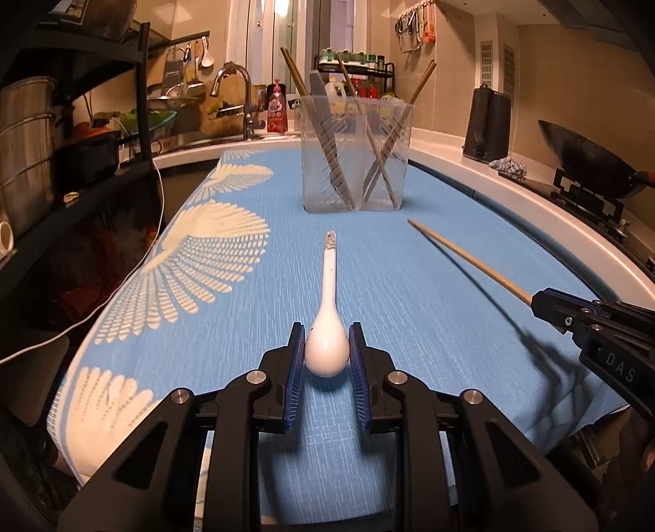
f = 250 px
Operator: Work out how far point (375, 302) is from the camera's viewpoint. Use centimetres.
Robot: 18.6 centimetres.
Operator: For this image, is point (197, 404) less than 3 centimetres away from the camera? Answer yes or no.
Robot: No.
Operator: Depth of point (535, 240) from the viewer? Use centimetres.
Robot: 30.3 centimetres.
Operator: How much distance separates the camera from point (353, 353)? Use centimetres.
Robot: 10.0 centimetres.
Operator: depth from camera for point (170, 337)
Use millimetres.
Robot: 147 millimetres.
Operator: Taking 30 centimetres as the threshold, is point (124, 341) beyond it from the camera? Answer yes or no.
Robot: No.
